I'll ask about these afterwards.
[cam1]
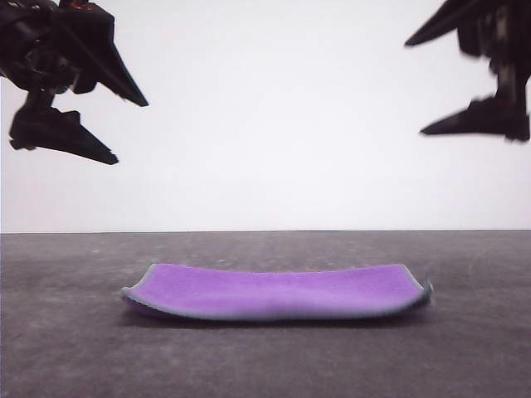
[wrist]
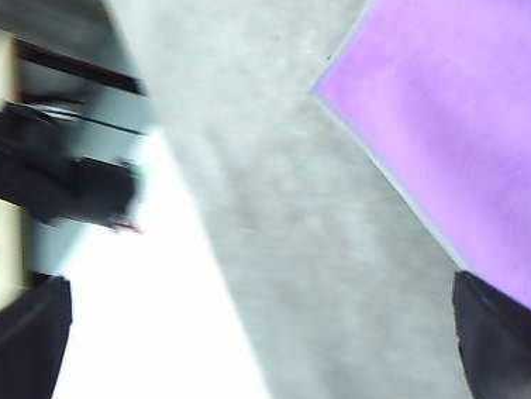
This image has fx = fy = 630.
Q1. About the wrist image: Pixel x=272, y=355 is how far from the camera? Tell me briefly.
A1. About 40.2 cm from the camera.

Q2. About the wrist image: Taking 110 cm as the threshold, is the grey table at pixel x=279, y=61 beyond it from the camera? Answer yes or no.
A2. No

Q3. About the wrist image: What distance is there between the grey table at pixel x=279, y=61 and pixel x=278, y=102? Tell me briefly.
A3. About 3.2 cm apart.

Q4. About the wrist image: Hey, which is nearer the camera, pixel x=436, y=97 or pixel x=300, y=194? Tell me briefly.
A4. Looks like pixel x=436, y=97.

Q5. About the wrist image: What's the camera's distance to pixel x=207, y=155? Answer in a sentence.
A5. It's about 51.7 cm away.

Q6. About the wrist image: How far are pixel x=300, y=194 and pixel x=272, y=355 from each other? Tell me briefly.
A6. Estimated: 10.1 cm.

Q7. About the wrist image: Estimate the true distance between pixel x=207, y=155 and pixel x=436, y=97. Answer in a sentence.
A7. The distance is about 23.8 cm.

